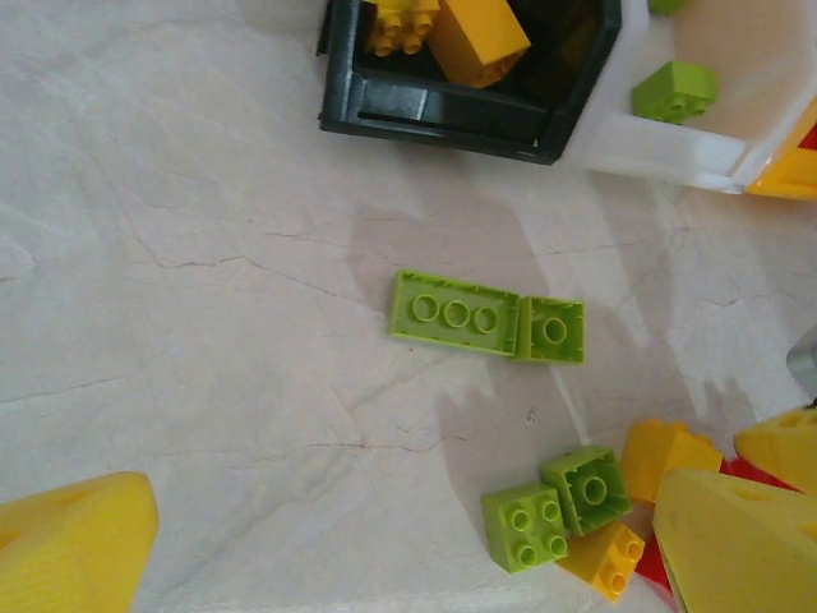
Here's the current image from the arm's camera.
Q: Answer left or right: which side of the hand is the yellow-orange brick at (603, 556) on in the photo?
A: right
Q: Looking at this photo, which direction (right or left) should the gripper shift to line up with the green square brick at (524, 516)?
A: right
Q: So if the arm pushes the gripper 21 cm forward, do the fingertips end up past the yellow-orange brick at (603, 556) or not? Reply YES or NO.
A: YES
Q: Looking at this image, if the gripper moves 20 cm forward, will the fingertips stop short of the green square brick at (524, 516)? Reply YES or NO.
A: NO
